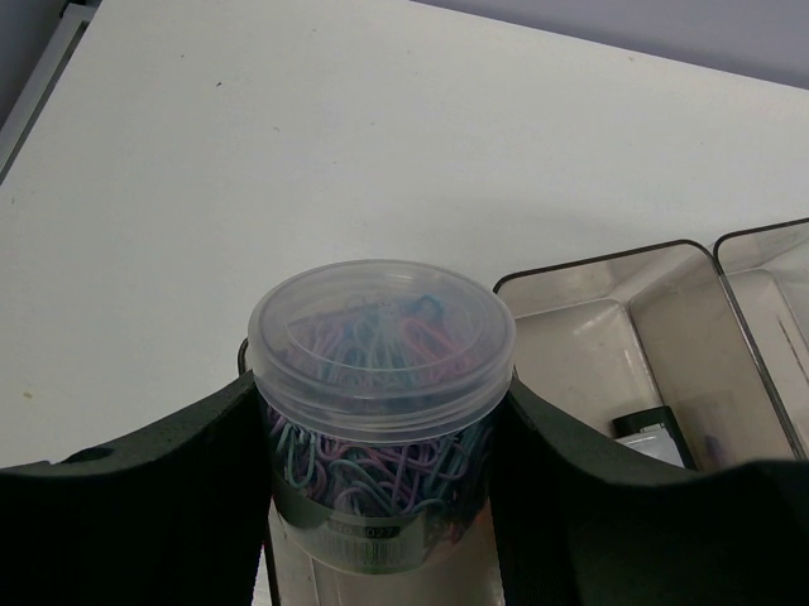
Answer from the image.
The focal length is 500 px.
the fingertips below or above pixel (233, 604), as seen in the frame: above
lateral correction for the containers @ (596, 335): right
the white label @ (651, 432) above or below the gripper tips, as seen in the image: below
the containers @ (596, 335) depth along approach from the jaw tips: 4.6 cm
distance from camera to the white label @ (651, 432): 18.7 cm
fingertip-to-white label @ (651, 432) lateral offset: 10.0 cm to the right
